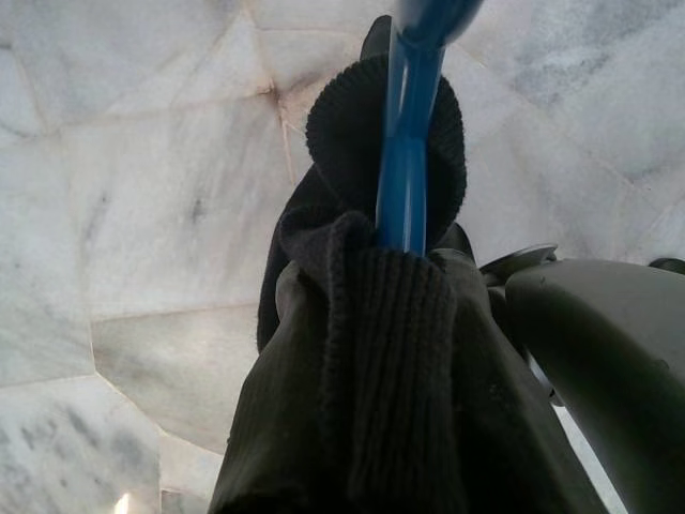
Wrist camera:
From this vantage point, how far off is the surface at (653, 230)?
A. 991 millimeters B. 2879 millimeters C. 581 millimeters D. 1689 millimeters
C
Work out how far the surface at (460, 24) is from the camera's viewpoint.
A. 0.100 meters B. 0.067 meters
B
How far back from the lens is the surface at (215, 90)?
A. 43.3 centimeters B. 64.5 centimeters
B
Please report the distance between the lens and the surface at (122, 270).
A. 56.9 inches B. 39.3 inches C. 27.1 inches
C
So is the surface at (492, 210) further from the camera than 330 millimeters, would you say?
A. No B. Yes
B
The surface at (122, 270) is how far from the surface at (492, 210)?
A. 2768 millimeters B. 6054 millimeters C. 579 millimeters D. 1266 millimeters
C
